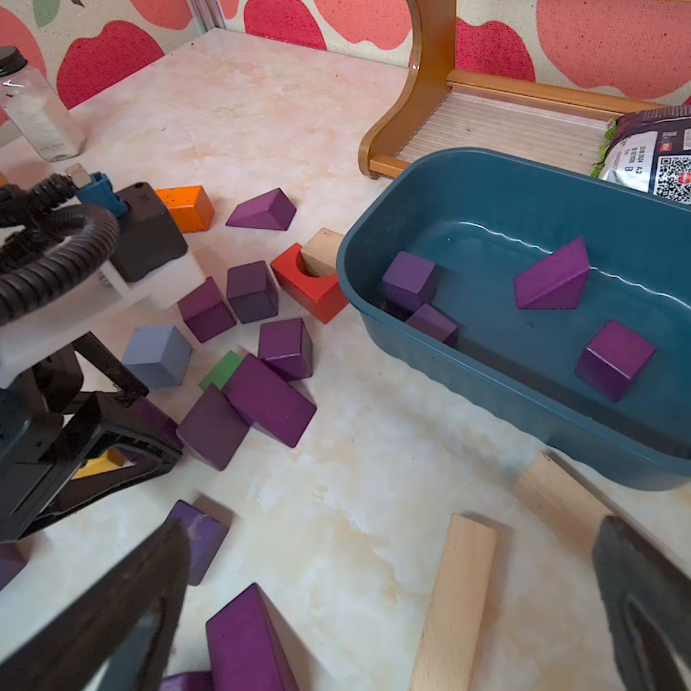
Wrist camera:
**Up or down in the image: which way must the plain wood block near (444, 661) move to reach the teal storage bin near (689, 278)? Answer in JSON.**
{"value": "up"}

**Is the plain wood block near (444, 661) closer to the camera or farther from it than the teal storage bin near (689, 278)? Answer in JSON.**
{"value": "closer"}

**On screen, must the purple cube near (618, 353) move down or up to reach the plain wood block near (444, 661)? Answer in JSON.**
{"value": "down"}

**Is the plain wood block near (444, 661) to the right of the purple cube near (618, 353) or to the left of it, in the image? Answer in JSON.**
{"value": "left"}

